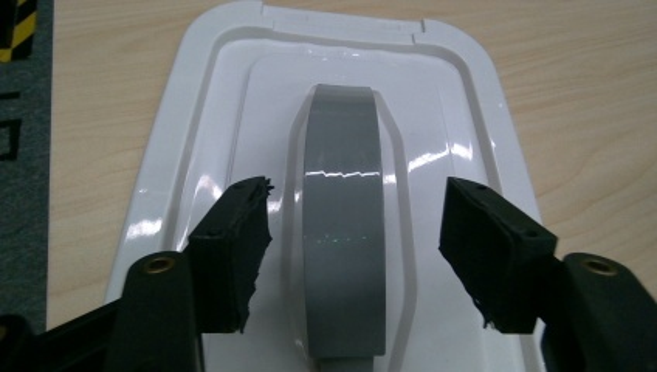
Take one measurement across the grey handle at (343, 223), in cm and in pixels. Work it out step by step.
Physical size ≈ 2.3 cm
Edge pixels: (302, 223), (383, 223)
Size in the image = 383 − 302 = 81 px
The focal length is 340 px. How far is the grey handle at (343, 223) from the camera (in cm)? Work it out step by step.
Distance = focal length × physical size ÷ size in the image = 340 × 2.3 ÷ 81 = 9.7 cm
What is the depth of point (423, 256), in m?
0.144
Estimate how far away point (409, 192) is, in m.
0.155
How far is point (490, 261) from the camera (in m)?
0.077
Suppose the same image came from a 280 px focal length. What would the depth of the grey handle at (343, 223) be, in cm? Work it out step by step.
Distance = focal length × physical size ÷ size in the image = 280 × 2.3 ÷ 81 = 8.0 cm
